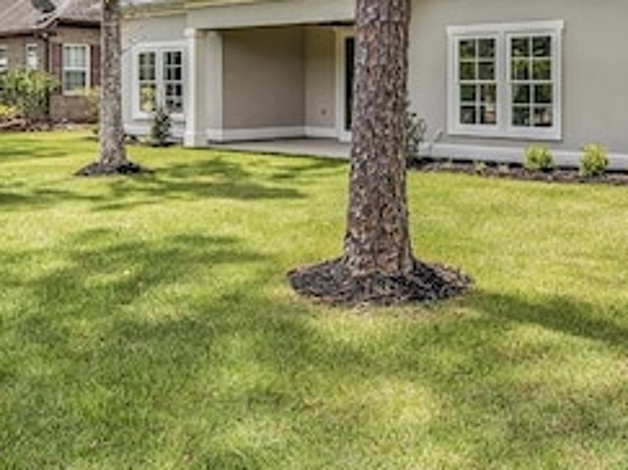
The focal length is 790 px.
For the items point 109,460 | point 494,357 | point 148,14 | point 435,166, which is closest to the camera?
point 109,460

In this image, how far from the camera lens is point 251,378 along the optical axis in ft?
12.8

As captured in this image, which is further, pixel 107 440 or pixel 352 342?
pixel 352 342

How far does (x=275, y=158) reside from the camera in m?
13.4

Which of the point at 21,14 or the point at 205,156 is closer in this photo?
the point at 205,156

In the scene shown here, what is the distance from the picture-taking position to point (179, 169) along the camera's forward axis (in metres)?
12.4

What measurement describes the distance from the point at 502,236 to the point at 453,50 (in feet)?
18.3

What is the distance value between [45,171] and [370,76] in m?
8.25

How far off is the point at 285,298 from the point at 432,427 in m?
2.03

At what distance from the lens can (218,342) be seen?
4433mm

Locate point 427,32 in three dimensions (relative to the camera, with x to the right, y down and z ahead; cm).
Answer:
(179, -318, 1194)

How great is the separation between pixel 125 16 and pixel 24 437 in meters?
15.7

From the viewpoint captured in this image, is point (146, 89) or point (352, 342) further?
point (146, 89)

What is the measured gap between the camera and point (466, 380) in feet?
12.4

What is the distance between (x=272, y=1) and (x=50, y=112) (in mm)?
10527

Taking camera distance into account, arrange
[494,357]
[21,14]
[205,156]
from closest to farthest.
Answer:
[494,357], [205,156], [21,14]

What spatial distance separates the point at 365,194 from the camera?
203 inches

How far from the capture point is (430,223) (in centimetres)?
747

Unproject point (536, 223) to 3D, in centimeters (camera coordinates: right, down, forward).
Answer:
(213, -12, 737)

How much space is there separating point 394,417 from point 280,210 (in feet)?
16.7

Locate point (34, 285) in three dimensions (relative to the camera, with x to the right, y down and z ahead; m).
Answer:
(-1.84, 0.30, 5.73)

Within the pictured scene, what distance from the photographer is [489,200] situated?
343 inches

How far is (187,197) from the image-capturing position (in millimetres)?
9433
